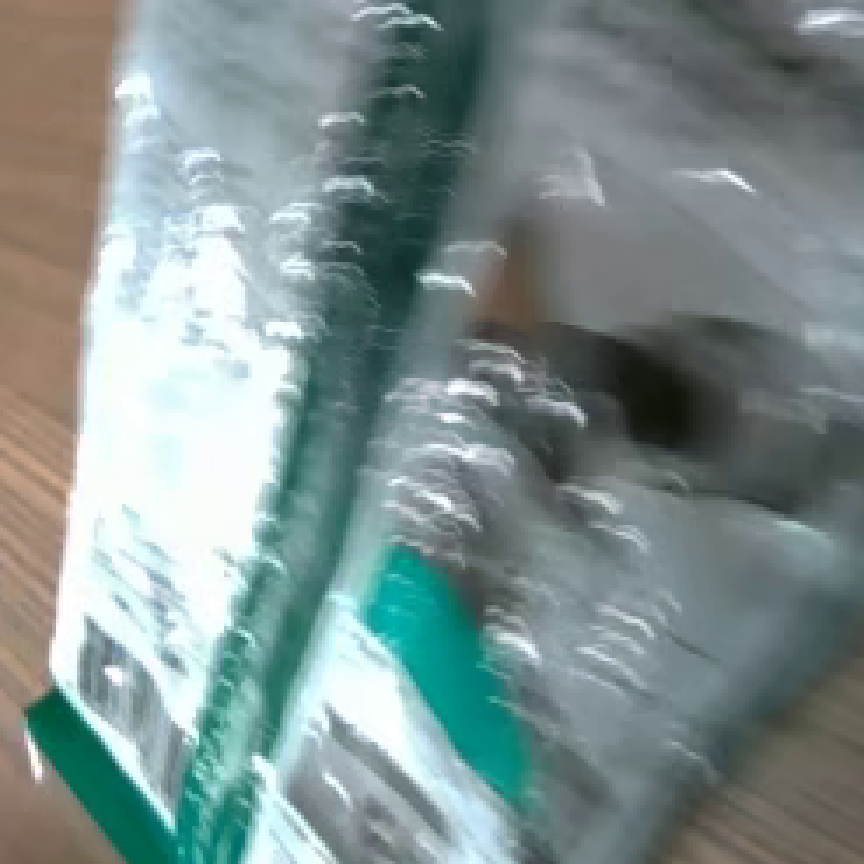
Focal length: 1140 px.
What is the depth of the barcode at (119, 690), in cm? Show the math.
True size ≈ 3.9 cm
Endpoints: (85, 645), (181, 770)
Apparent size = sqrt((181 - 85)^2 + (770 - 645)^2) = 158 px
Distance from the camera = focal length * true size / apparent size = 1140 * 3.9 / 158 = 28.1 cm
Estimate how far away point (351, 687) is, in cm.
19.9
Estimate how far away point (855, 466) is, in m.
0.120
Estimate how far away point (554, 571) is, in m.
0.156
